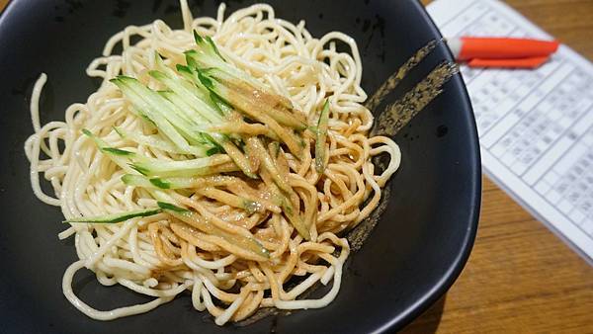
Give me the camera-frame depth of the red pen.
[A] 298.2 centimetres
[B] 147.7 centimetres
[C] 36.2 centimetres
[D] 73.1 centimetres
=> C
